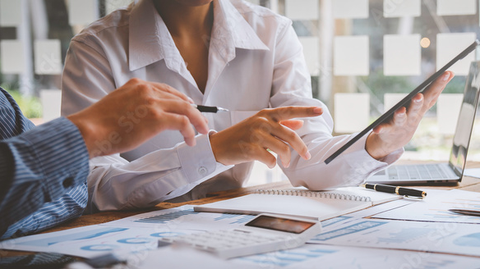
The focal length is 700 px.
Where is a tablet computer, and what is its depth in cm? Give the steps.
Location: (403, 101)
Endpoints: (325, 163), (478, 42)
Apparent span = √((478 - 325)² + (163 - 42)²) = 195 px
Real span ≈ 26.2 cm
Distance = focal length × real span / apparent span = 700 × 26.2 / 195 = 94.1 cm
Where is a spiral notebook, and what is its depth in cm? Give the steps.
Location: (301, 202)
Endpoints: (194, 207), (401, 197)
Apparent span = √((401 - 194)² + (207 - 197)²) = 207 px
Real span ≈ 29.6 cm
Distance = focal length × real span / apparent span = 700 × 29.6 / 207 = 100.1 cm
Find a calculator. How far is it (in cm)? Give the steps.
Location: (251, 237)
Endpoints: (159, 245), (321, 229)
Apparent span = √((321 - 159)² + (245 - 229)²) = 163 px
Real span ≈ 17.3 cm
Distance = focal length × real span / apparent span = 700 × 17.3 / 163 = 74.3 cm
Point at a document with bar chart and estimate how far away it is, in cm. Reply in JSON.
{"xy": [472, 202], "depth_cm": 100.3}
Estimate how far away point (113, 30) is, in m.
1.258
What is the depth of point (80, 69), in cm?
120.2
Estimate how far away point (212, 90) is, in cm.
132.5
